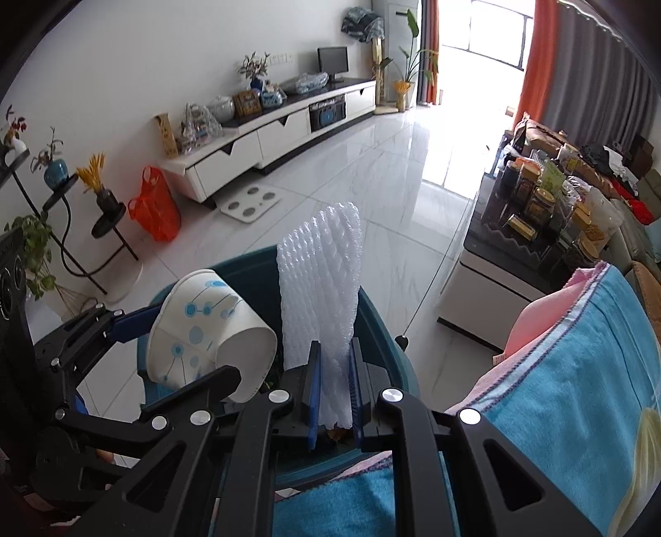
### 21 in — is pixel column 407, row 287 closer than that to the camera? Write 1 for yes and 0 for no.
0

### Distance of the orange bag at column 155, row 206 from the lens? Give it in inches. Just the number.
42.5

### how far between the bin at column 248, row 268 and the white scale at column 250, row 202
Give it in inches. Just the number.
53.4

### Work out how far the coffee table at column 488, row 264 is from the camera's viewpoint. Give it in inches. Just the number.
22.3

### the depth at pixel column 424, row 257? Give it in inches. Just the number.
44.6

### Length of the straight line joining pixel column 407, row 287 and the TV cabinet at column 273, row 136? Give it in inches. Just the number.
51.4

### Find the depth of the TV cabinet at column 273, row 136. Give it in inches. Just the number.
57.4

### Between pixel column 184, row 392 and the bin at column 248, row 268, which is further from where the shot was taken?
bin at column 248, row 268

